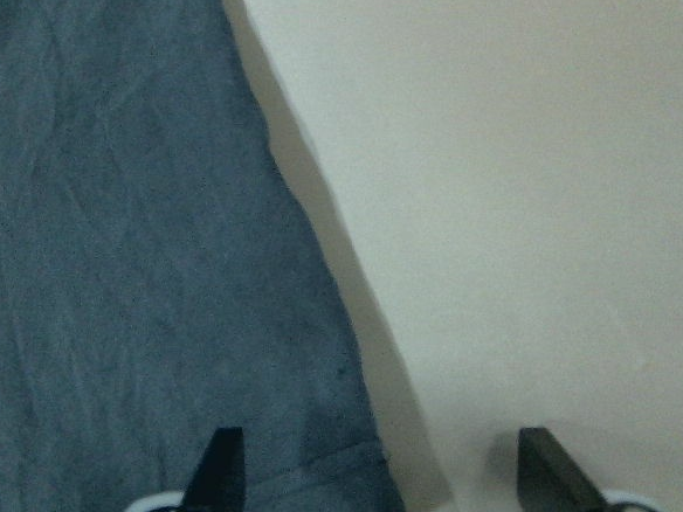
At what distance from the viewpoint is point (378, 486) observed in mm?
148

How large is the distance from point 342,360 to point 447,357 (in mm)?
30

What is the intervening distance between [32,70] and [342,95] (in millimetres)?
146

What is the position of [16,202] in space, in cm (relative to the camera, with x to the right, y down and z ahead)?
(-13.5, -2.2, 22.3)

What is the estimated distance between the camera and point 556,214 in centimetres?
14.7

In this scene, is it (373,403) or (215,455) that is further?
(373,403)

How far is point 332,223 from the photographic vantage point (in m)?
0.171

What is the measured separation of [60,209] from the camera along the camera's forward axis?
8.38 inches

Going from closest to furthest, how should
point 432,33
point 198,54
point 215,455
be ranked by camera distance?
1. point 215,455
2. point 432,33
3. point 198,54

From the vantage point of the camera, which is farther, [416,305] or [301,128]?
[301,128]

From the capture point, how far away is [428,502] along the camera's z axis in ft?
0.477

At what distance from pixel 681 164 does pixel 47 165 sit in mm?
223

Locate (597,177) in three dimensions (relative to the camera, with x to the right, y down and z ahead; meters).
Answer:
(0.068, -0.021, 0.145)

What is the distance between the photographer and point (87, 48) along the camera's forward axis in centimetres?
22.2

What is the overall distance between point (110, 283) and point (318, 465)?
0.332ft

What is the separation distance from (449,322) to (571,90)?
0.241ft

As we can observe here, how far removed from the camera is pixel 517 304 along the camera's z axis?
14.6 cm

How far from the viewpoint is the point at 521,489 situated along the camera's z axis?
133 mm

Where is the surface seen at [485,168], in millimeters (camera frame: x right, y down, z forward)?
(42, -25, 156)

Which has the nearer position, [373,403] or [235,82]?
[373,403]

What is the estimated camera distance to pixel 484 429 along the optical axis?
0.144m

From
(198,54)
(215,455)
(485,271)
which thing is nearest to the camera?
(215,455)

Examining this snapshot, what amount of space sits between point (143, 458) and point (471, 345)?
11.4 cm
